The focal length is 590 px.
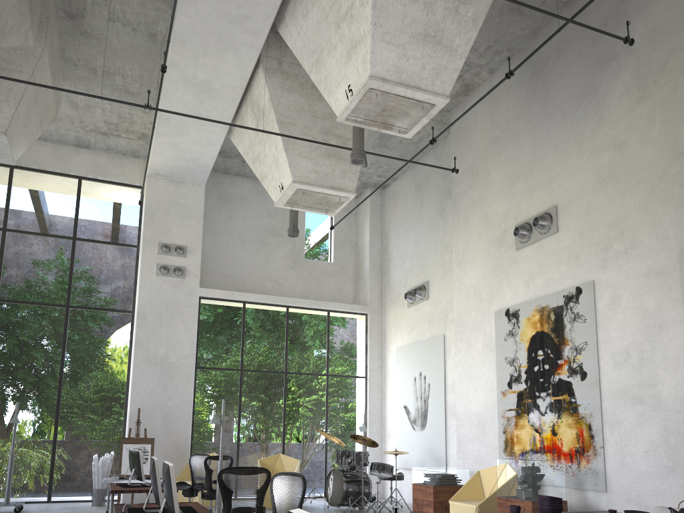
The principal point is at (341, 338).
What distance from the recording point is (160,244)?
14188 mm

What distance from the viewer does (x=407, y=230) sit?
15247mm

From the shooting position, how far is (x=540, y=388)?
9473 millimetres

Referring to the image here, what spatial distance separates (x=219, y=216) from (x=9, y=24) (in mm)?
8398

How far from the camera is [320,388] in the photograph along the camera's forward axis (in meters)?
33.4

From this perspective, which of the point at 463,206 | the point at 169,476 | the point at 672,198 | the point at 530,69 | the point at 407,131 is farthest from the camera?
the point at 463,206

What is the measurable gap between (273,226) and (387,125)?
8244 millimetres

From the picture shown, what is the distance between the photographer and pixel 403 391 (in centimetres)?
1469

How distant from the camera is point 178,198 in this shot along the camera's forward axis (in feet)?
47.7

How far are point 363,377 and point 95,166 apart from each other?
8683 millimetres

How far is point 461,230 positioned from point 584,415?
16.2 feet

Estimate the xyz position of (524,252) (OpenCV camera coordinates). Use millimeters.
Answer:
(3154, -1484, 10128)

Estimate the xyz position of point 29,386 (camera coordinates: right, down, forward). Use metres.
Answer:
(-12.62, 1.95, 23.70)

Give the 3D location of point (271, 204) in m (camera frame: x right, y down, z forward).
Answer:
(-1.96, -3.71, 16.30)

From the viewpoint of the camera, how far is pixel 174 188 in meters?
14.5

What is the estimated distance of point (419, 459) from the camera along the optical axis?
45.0ft

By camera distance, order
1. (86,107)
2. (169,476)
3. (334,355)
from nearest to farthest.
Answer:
(169,476), (86,107), (334,355)

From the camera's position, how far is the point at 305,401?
107 ft

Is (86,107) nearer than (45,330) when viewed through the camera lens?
Yes

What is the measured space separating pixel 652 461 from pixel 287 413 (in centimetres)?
2495

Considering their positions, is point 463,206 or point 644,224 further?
point 463,206

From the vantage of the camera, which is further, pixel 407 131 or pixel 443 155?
pixel 443 155

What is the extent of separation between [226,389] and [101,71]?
18.4 metres
